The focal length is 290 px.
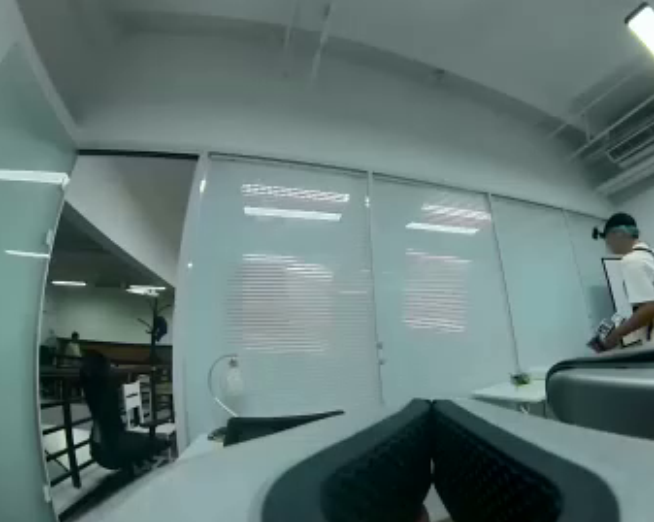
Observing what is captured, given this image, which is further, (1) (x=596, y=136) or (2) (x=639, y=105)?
(1) (x=596, y=136)

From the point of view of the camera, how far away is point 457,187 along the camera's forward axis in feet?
6.972

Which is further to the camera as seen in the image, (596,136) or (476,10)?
(596,136)

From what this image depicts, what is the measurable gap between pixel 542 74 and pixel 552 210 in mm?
1350

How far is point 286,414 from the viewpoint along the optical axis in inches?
60.98

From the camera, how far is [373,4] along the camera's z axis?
171.5cm

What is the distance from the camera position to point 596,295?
2092 millimetres

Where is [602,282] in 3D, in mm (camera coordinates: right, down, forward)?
(2824, 237, 2156)

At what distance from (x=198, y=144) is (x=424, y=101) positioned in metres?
1.838

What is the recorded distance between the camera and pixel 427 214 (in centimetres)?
202.8

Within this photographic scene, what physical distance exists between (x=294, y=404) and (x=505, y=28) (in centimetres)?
300.2

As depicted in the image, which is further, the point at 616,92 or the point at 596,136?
the point at 596,136

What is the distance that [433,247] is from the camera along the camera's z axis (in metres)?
1.953

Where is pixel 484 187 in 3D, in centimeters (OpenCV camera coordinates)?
(129.1, -64.5, 217.9)

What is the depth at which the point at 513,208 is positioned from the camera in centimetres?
218.9

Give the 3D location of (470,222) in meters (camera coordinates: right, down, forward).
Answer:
(1.094, -0.312, 2.069)

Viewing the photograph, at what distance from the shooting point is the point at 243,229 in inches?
71.29

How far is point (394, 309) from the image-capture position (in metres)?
1.786

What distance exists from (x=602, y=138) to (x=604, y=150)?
0.226 m

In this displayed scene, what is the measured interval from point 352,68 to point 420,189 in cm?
123.5
